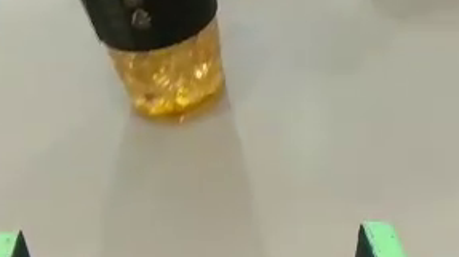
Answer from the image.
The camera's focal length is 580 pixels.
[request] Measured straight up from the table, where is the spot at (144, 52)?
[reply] 0.054 m
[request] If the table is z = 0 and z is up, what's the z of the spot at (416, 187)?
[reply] 0.000 m
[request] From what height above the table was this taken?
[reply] 0.214 m
